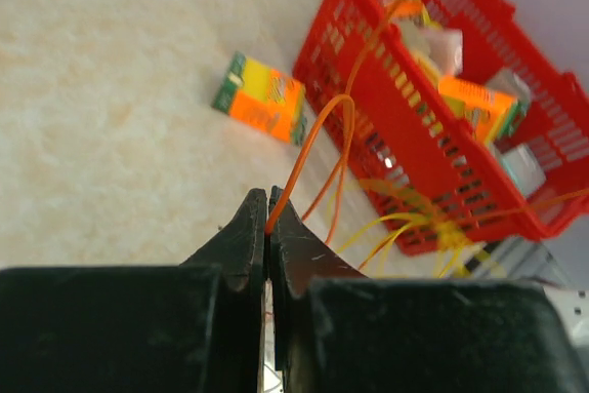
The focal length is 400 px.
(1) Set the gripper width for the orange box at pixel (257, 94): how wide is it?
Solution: ~0.095 m
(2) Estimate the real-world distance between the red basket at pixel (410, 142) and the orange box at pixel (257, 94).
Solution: ~0.227 m
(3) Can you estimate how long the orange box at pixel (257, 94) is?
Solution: ~0.134 m
